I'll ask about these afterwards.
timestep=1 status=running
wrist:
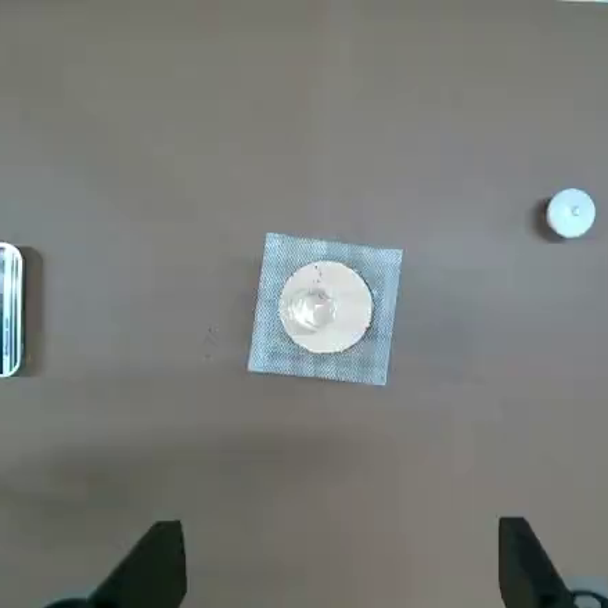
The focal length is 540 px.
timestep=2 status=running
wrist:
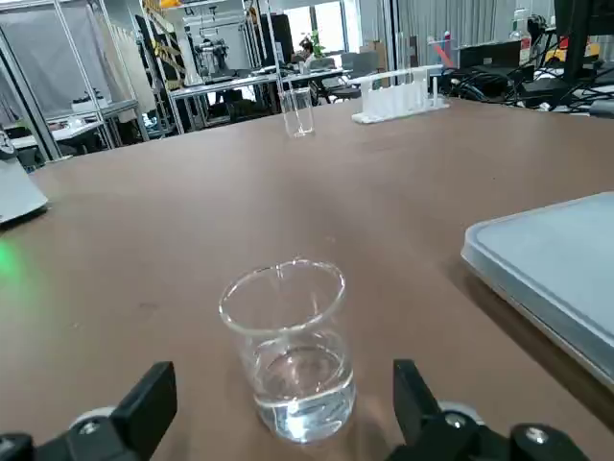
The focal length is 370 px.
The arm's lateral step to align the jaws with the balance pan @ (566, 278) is 14.7 cm right.
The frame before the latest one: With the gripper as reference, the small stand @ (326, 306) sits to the left.
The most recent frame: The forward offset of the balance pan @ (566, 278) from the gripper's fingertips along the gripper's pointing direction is 4.6 cm.
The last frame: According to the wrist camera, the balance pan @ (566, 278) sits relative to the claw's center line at 2.4 cm up.
